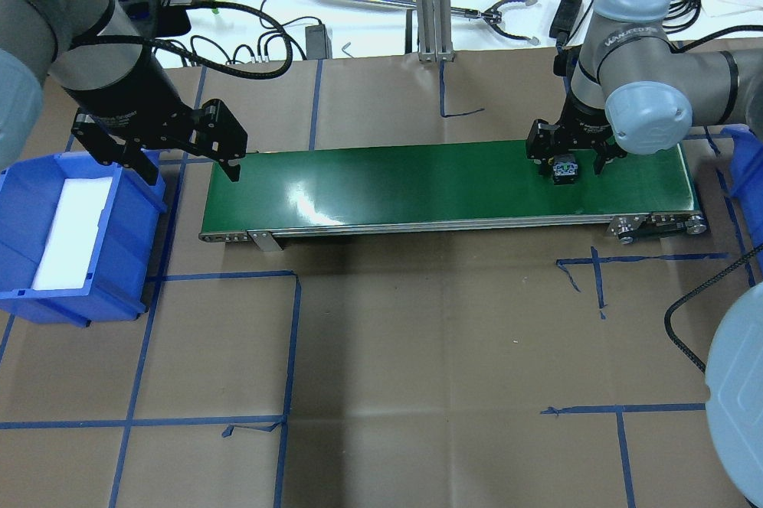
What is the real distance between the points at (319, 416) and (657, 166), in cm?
66.1
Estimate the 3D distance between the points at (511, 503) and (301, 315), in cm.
42.6
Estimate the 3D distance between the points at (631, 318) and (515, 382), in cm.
20.9
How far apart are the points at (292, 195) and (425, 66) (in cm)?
39.7
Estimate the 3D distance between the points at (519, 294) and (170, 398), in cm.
56.4
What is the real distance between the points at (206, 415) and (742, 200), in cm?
92.0
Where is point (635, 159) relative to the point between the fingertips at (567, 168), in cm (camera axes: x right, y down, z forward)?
11.6, -1.9, 2.1
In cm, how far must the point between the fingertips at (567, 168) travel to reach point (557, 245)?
12.8
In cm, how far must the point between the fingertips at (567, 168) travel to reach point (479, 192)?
14.2
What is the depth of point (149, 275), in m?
0.906
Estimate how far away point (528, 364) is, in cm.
81.0
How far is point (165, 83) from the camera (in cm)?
46.1
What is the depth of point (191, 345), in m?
0.854
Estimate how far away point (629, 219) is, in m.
0.846
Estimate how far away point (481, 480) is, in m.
0.743
